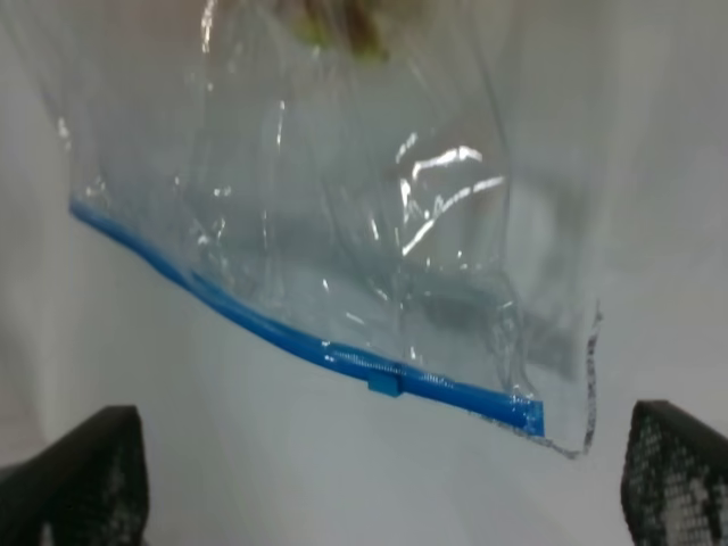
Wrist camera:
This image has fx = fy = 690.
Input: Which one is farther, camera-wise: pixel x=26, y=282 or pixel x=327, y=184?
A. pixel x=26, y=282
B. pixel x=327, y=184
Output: A. pixel x=26, y=282
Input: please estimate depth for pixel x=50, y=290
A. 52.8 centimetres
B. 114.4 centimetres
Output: A. 52.8 centimetres
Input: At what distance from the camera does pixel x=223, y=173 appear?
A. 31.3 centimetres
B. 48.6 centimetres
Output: A. 31.3 centimetres
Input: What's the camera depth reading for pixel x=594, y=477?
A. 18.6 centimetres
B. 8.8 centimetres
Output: A. 18.6 centimetres
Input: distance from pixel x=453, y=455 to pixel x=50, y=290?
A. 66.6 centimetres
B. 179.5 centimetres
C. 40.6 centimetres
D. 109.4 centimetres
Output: C. 40.6 centimetres
